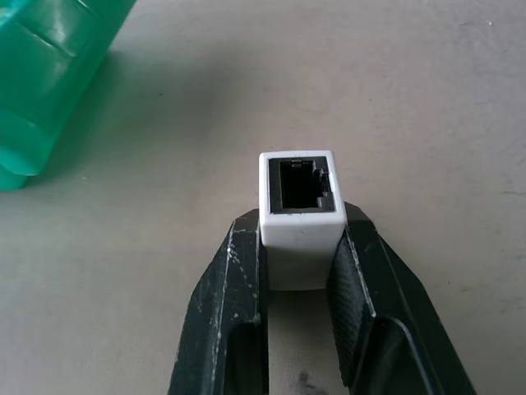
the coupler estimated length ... 0.036 m.
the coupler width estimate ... 0.019 m.
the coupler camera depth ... 0.070 m.
